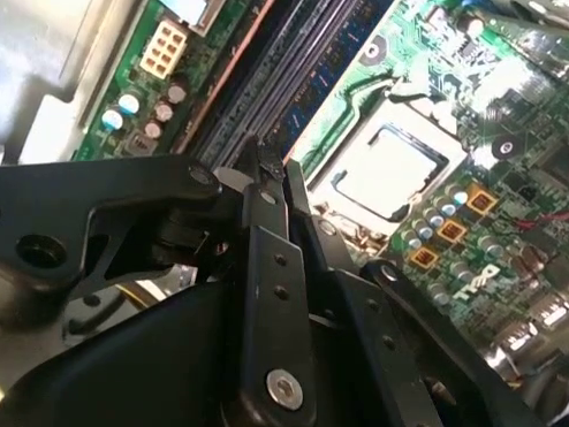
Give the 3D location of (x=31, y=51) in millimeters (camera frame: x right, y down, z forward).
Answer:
(-107, -69, 182)

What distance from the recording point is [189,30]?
15.9 cm

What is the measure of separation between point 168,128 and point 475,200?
0.136m

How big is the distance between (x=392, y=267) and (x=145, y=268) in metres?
0.064

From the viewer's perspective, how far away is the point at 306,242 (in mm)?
121

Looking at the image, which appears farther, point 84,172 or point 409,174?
point 409,174

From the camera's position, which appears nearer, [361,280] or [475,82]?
[361,280]

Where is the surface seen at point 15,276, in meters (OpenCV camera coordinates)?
(-0.037, 0.009, 0.061)

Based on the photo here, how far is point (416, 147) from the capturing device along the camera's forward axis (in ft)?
0.636

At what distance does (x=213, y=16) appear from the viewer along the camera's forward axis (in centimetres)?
15.7

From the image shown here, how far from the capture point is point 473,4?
15.8 centimetres

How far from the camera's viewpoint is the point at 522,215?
221mm

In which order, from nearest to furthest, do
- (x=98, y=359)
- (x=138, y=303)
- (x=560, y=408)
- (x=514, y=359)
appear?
1. (x=98, y=359)
2. (x=560, y=408)
3. (x=138, y=303)
4. (x=514, y=359)

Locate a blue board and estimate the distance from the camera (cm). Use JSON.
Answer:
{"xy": [346, 50], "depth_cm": 16.4}

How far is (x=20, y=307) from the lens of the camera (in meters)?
0.062

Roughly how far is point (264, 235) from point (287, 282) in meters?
0.015

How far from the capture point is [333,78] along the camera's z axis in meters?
0.165

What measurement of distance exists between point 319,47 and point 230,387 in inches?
5.35
